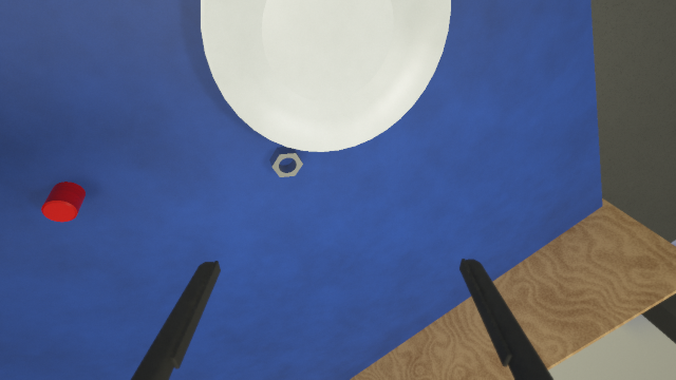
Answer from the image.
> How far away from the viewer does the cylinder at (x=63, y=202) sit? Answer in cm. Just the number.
23.9
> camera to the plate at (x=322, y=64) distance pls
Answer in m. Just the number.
0.263
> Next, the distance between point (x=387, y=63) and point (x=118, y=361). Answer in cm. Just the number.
48.6
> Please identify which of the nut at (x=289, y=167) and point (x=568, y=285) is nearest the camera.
nut at (x=289, y=167)
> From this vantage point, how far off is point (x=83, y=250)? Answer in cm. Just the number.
29.9
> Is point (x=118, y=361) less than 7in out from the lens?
no
